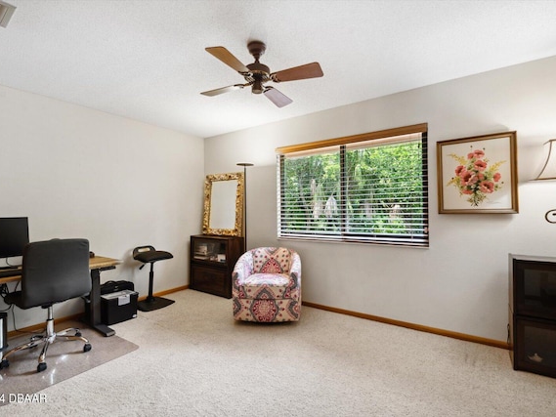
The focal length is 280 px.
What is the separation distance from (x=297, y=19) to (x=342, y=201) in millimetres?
2134

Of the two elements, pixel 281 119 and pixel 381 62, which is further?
pixel 281 119

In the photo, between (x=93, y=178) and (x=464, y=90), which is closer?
(x=464, y=90)

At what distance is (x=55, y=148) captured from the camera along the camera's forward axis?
319cm

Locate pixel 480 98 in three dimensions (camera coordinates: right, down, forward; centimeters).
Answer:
(188, -103, 259)

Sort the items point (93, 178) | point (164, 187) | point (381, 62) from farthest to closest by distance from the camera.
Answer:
1. point (164, 187)
2. point (93, 178)
3. point (381, 62)

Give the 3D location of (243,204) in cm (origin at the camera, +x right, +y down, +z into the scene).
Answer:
(-52, -6, 427)

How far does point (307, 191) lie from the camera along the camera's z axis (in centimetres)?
380

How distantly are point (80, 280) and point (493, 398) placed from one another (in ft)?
10.8

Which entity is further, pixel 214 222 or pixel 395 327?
pixel 214 222

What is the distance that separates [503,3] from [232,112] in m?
2.74

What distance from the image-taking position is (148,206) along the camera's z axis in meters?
4.07

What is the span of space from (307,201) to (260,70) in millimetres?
2016

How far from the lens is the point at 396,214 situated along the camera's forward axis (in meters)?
3.11

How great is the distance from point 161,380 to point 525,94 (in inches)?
149

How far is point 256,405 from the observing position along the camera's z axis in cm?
180

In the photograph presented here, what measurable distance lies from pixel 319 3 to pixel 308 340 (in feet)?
8.88

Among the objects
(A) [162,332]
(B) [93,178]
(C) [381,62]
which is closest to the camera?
(C) [381,62]

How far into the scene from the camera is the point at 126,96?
10.2 feet

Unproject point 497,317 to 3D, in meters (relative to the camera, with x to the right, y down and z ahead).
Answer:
(1.99, 0.99, 2.51)

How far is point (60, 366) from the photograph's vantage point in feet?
7.44

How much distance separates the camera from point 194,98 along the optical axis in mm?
3146

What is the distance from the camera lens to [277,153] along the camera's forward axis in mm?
4005
